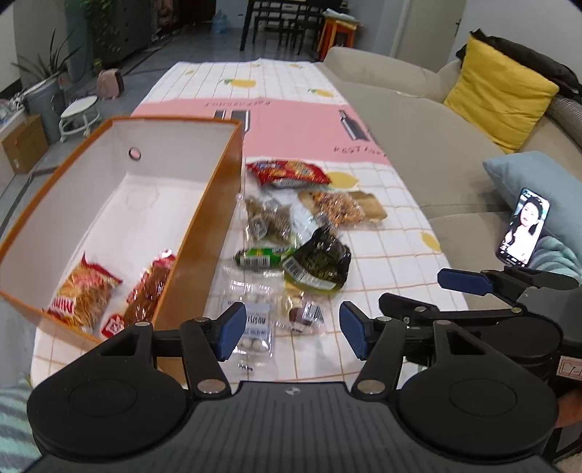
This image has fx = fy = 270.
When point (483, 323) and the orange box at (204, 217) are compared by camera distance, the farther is the orange box at (204, 217).
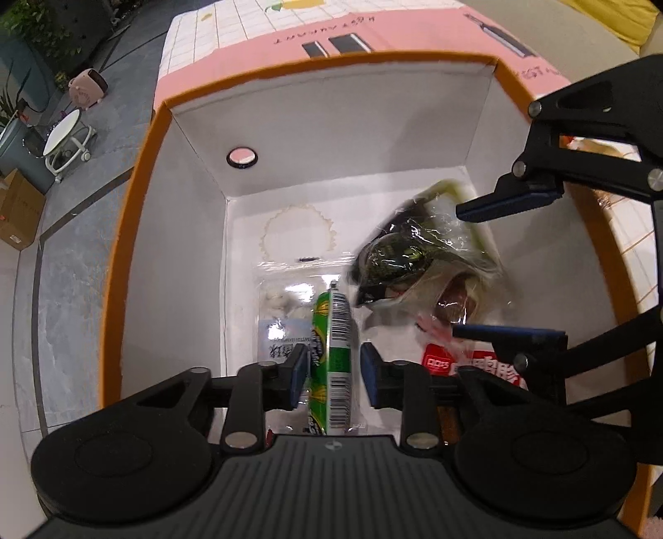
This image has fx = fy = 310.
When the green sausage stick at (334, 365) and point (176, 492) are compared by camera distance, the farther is the green sausage stick at (334, 365).
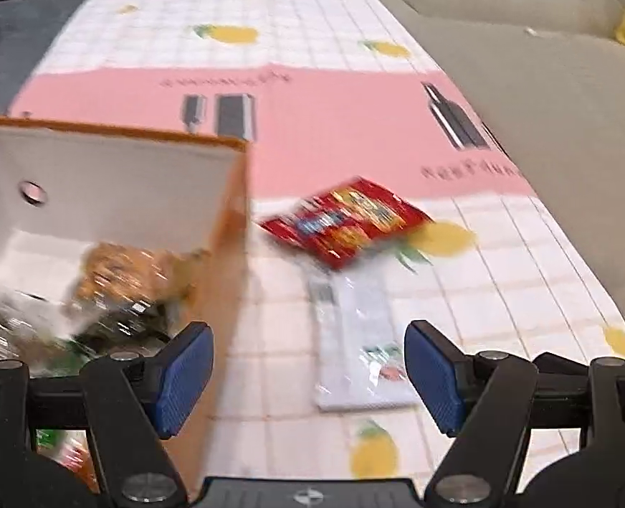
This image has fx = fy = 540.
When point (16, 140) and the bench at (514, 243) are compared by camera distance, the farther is the bench at (514, 243).
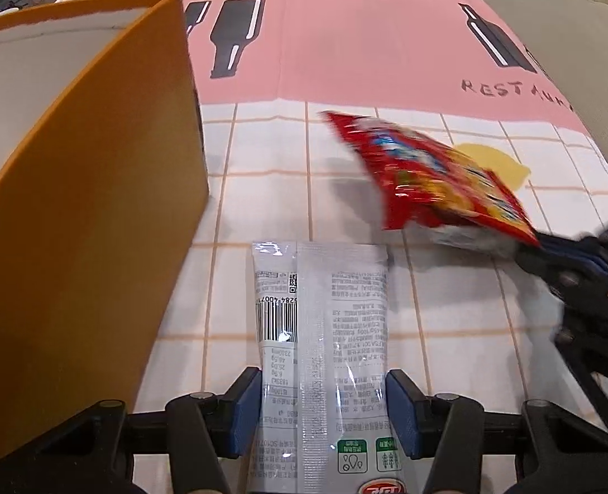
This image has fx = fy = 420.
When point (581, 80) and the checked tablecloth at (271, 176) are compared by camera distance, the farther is point (581, 80).
